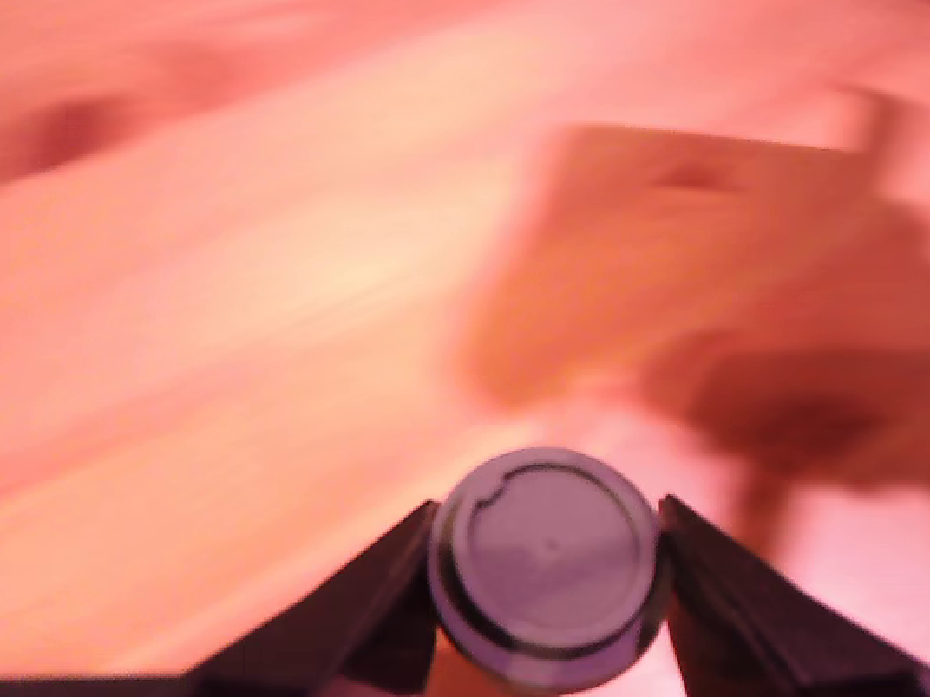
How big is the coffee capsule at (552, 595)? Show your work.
Physical size ≈ 3.3 cm
Opposite edges: (521, 449), (573, 692)
Size in pixels = √((573 − 521)² + (692 − 449)²) = 249 px
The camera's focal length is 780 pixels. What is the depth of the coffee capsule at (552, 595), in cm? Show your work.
Depth = focal length × physical size ÷ size in pixels = 780 × 3.3 ÷ 249 = 10.3 cm
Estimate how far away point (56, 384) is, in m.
0.194
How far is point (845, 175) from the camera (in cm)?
24.9
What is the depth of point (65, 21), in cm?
26.2
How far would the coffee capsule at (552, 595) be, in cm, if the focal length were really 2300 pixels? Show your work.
Depth = focal length × physical size ÷ size in pixels = 2300 × 3.3 ÷ 249 = 30.5 cm
